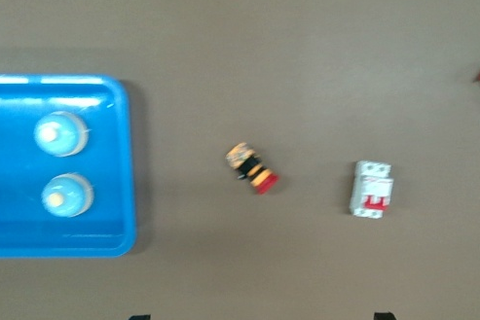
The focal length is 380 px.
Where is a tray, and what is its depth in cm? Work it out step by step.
Pixel: (14, 226)
Edges: (55, 75), (55, 256)
Size in the image = 256 - 75 = 181 px
True size ≈ 26.6 cm
Distance from the camera = focal length × true size / size in the image = 380 × 26.6 / 181 = 55.8 cm
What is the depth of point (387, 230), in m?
0.58
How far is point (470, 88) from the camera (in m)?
0.55
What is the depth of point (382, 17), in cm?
53.4
